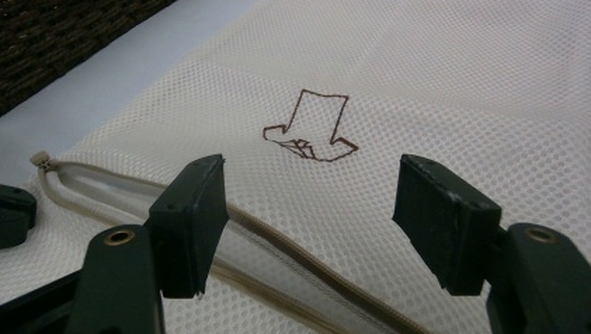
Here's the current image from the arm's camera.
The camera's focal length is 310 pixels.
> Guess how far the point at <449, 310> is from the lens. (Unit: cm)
~9.9 cm
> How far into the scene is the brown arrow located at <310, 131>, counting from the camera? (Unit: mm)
~192 mm
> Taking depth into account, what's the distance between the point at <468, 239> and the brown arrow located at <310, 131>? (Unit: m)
~0.131 m
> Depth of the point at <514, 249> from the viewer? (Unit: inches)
~2.5 in
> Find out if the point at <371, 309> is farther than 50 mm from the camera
yes
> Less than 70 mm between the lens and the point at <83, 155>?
no
